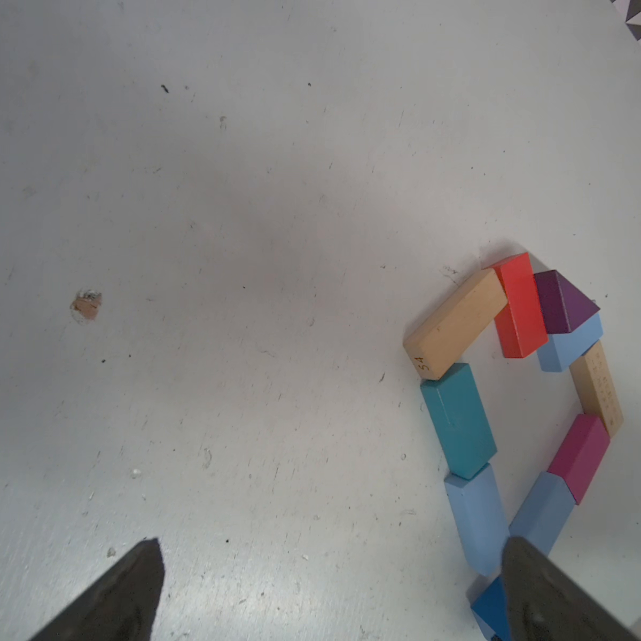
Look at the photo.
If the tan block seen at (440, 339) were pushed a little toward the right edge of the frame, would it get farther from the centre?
Yes.

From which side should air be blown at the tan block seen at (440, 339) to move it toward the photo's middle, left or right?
Right.

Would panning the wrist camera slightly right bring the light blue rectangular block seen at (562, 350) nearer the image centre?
Yes.

